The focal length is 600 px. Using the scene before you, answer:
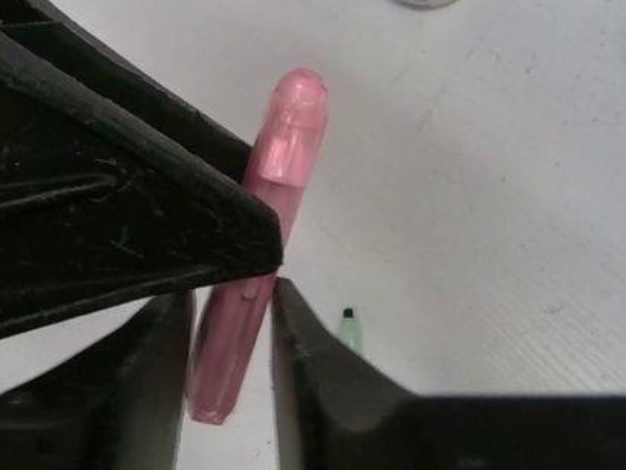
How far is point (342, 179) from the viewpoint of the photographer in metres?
0.345

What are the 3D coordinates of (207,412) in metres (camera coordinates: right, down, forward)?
(-0.025, 0.042, 0.139)

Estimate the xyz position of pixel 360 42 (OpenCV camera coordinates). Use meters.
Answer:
(0.028, -0.116, 0.364)

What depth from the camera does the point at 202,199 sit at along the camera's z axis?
11.2 centimetres

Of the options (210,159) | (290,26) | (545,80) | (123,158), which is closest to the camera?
(123,158)

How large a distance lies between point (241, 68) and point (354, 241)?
14.0cm

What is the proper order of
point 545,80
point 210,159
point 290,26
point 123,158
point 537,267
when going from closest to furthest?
point 123,158
point 210,159
point 537,267
point 545,80
point 290,26

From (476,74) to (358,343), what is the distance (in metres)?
0.161

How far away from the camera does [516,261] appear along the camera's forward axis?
0.308m

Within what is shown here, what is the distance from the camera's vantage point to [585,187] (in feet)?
1.009

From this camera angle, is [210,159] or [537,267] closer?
[210,159]

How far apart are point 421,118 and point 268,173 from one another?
0.236m

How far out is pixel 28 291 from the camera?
112 millimetres

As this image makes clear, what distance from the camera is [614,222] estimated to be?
0.300m

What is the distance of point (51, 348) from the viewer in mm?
375

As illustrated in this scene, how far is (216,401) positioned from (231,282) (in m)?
0.030

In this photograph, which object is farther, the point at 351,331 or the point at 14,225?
the point at 351,331

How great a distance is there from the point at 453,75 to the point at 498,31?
0.034 m

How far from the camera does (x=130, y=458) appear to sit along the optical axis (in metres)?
0.088

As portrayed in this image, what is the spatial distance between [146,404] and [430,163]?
0.853 ft

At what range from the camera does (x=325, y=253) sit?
0.338 meters

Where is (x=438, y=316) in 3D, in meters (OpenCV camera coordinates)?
(0.063, 0.041, 0.312)

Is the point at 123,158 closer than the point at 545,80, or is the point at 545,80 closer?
the point at 123,158
